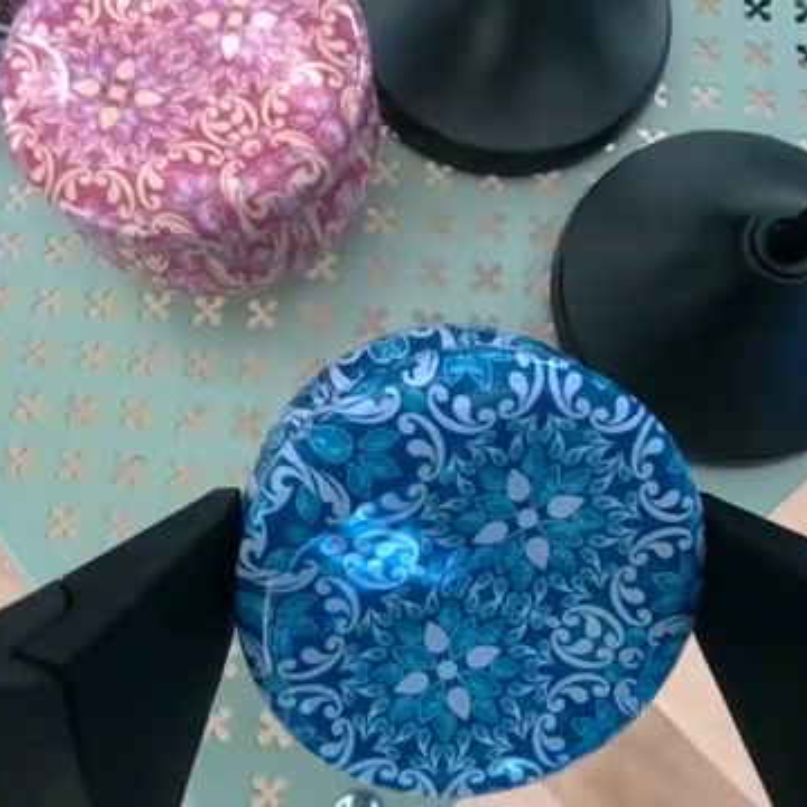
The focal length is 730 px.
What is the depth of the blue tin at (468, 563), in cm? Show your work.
Actual size ~ 5.8 cm
Endpoints: (242, 536), (701, 591)
Size in the image = sqrt((701 - 242)**2 + (591 - 536)**2) = 462 px
Depth = focal length * actual size / size in the image = 730 * 5.8 / 462 = 9.2 cm
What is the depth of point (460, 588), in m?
0.088
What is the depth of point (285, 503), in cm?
8.5
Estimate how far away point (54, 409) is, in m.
0.147
